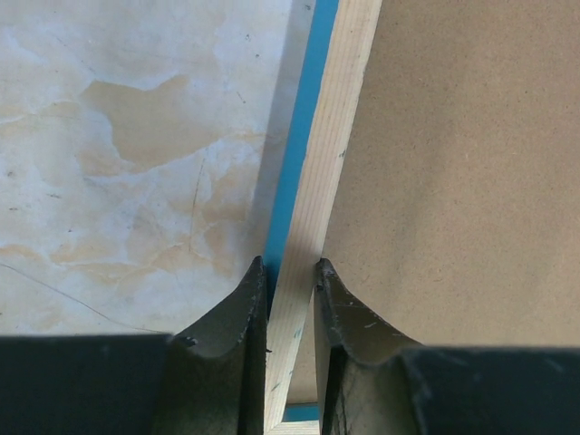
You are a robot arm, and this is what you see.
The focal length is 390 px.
proximity winner pixel x=261, y=285 vs pixel x=274, y=63 = pixel x=261, y=285
proximity winner pixel x=523, y=276 vs pixel x=213, y=238 = pixel x=213, y=238
proximity winner pixel x=508, y=194 vs pixel x=227, y=136 = pixel x=227, y=136
viewer distance to pixel x=356, y=184 (millimeters) = 154
